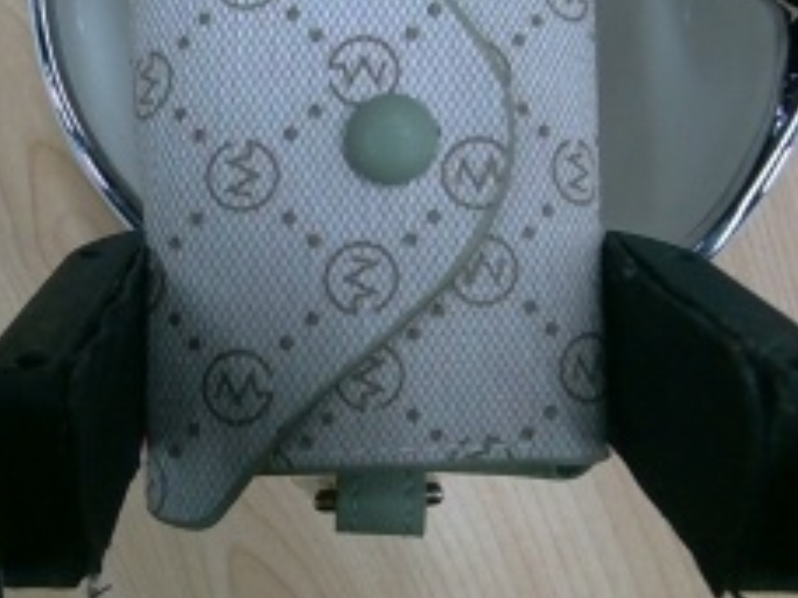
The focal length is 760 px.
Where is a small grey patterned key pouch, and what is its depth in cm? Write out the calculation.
Pixel: (365, 145)
Opposite edges: (147, 171), (595, 157)
Size in pixels = sqrt((595 - 147)^2 + (171 - 157)^2) = 448 px
True size: about 5.1 cm
Distance = focal length * true size / size in pixels = 760 * 5.1 / 448 = 8.7 cm
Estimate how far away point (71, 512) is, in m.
0.07
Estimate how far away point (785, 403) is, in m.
0.06
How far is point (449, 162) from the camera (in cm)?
8.3
